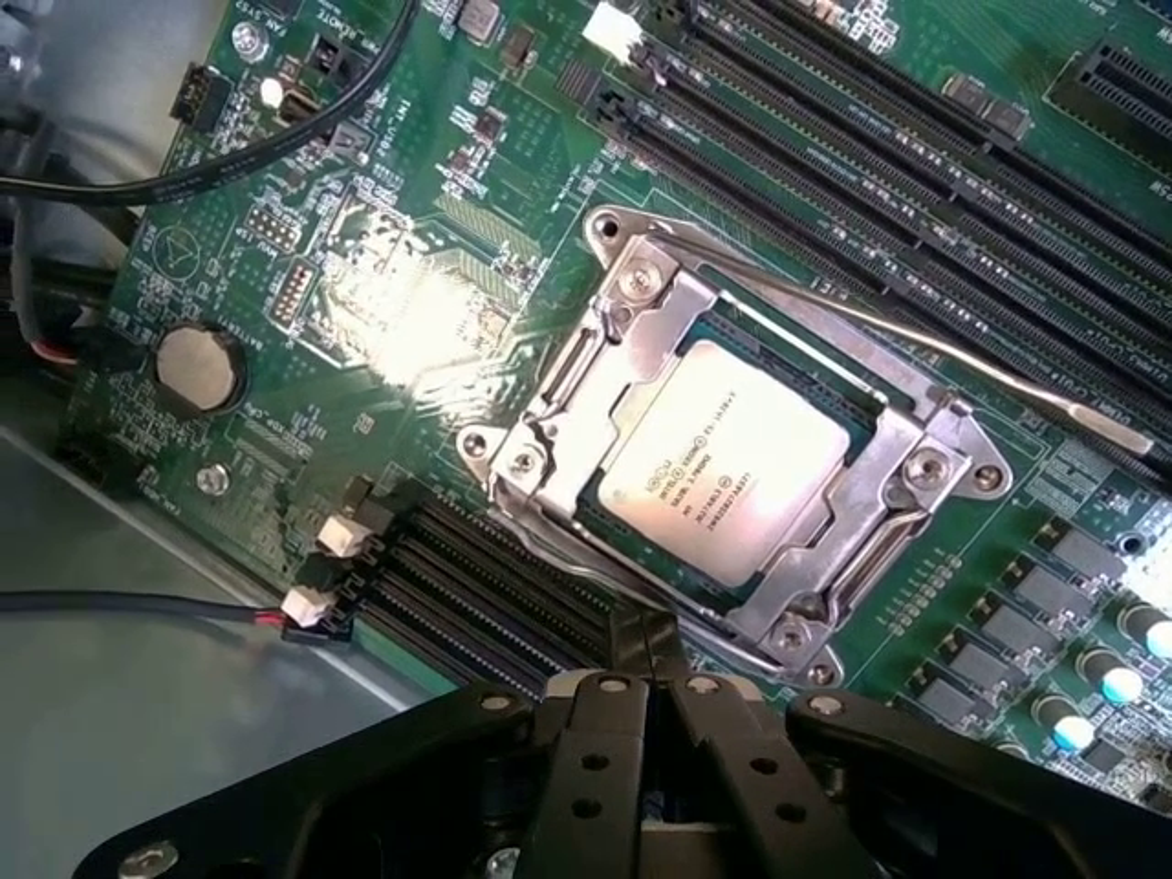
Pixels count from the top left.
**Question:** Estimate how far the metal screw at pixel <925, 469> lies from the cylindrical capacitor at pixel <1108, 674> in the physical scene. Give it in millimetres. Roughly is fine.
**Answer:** 55

